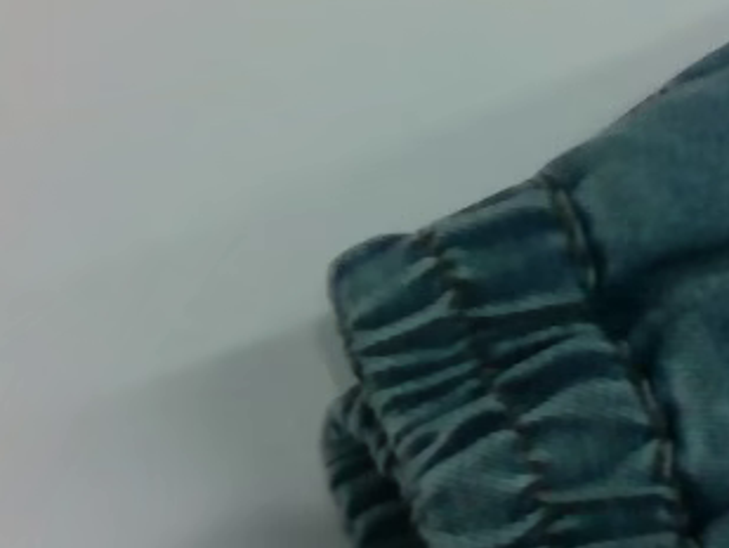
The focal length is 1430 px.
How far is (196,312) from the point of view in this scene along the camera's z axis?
24.9cm

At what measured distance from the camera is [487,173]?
0.874 ft

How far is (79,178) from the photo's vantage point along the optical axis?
0.267 metres

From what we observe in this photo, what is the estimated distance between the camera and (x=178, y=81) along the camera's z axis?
281mm

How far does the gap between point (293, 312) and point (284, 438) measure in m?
0.024

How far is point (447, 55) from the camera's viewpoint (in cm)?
28.2

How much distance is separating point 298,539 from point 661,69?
11.9 cm

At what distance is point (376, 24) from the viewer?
289mm

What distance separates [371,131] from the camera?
0.272m

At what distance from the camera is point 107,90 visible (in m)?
0.280

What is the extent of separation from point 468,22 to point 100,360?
102 mm

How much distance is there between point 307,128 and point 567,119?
4.9 cm

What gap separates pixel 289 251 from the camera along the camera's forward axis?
10.08 inches

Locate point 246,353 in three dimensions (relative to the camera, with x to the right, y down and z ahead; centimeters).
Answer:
(-2.0, 1.4, 24.5)

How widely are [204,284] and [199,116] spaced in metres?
0.039

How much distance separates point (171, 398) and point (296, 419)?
0.021 metres

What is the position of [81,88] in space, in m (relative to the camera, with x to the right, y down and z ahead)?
(-0.055, -0.036, 0.281)

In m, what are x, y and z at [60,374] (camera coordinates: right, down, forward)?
(-0.051, 0.017, 0.243)
